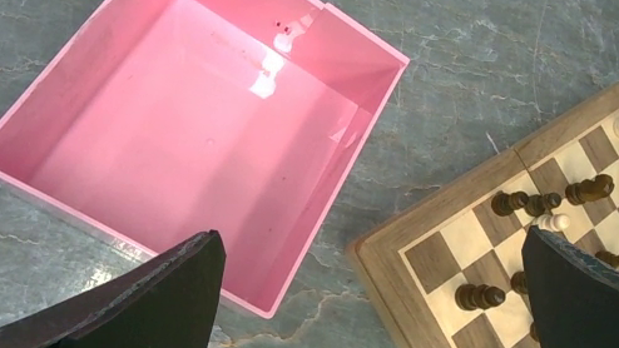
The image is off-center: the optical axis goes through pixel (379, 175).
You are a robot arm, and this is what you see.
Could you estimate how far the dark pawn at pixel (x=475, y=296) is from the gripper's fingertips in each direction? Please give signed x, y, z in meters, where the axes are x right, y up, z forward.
(0.060, -0.055, 0.181)
